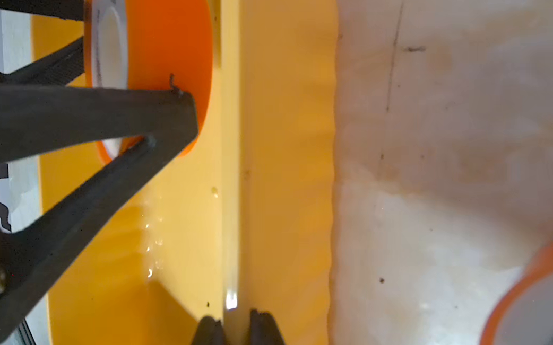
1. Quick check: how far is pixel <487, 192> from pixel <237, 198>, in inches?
2.8 in
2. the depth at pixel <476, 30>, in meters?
0.102 m
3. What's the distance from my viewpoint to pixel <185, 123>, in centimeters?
10.8 cm
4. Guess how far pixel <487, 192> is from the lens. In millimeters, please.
109 mm
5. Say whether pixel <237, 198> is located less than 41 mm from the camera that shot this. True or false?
False
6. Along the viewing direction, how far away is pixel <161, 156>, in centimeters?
10.7 cm
